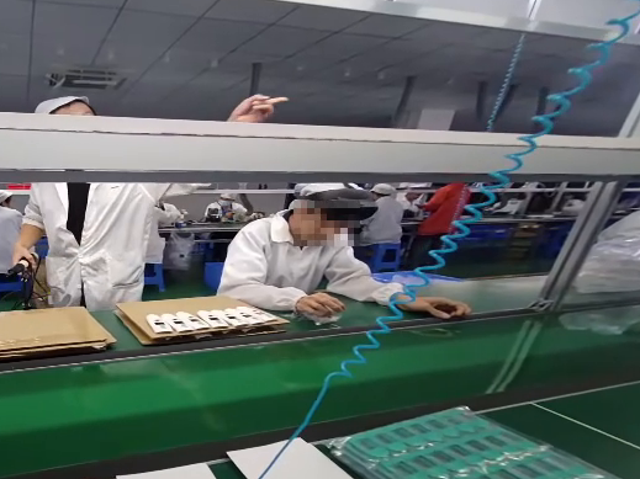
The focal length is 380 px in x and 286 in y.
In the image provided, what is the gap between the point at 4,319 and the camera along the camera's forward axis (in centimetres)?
73.0

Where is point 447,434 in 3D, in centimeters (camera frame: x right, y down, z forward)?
(16.2, 33.2, 56.7)

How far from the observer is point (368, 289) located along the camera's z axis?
1427 millimetres

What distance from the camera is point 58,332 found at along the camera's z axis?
721 millimetres

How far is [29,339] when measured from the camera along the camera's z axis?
0.656 meters

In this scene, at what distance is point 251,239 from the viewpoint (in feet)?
4.419

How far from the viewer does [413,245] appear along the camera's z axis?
7012mm

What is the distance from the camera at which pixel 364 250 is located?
5.708m

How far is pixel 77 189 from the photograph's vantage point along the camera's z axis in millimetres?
1171

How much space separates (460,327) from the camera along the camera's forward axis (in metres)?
1.406
